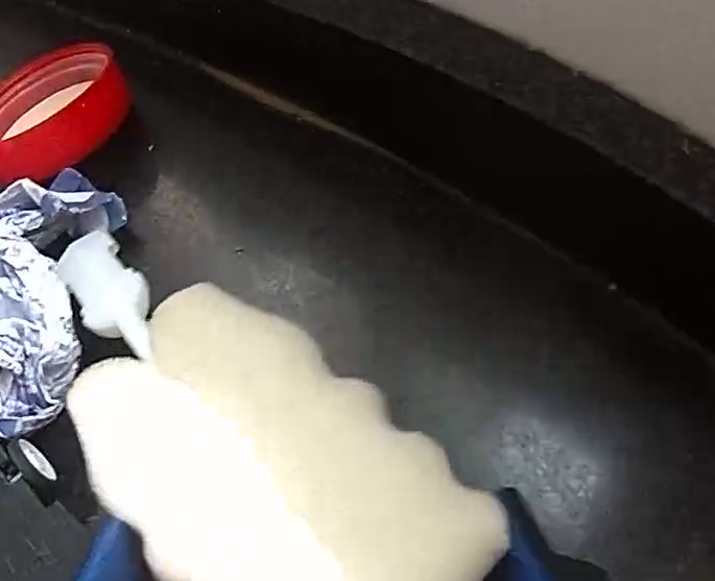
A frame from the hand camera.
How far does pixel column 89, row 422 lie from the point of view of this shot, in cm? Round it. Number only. 11
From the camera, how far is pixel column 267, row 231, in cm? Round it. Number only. 16
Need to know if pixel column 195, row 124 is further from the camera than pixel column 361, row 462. Yes
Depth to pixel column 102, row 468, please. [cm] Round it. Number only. 11
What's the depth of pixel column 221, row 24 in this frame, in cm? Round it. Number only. 17
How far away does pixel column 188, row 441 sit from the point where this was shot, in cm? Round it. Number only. 11
